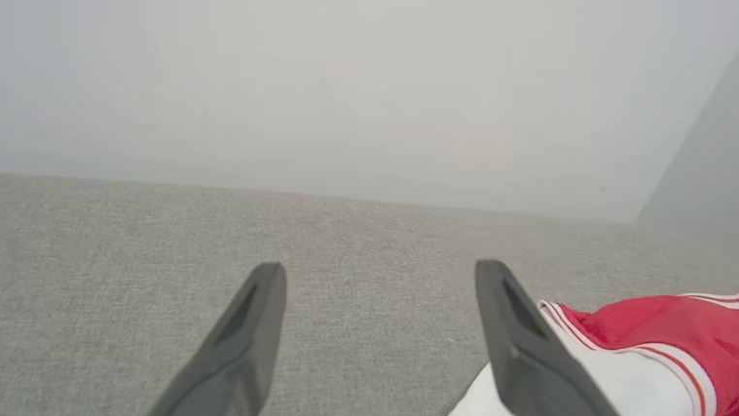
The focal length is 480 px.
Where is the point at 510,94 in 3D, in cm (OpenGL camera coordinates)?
(17.8, 14.2, -59.5)

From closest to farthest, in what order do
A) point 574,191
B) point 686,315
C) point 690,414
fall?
point 690,414
point 686,315
point 574,191

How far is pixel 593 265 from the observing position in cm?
37.8

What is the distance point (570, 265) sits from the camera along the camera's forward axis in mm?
371

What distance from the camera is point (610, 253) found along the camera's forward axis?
1.320ft

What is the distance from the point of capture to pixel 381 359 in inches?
10.10

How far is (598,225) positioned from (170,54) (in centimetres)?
45.1

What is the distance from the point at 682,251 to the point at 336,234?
12.79 inches

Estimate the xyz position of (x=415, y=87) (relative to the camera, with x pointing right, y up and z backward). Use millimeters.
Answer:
(54, 141, -561)

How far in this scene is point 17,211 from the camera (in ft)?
1.060

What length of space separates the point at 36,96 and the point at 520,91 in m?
0.534

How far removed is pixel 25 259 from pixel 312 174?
347mm

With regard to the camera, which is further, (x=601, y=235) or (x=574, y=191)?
(x=574, y=191)

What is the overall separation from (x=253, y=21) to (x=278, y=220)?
0.765ft

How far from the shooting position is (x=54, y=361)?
0.226 meters

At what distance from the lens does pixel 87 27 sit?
449 millimetres

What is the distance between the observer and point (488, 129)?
617mm

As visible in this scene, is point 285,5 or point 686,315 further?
point 285,5

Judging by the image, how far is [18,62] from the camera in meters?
0.454

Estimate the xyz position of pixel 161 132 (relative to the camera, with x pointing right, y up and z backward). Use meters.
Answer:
(-0.226, 0.081, -0.525)

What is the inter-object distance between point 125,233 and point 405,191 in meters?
0.387

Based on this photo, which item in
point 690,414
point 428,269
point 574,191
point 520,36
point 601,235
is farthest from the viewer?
point 574,191

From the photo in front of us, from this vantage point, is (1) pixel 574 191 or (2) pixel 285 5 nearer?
(2) pixel 285 5
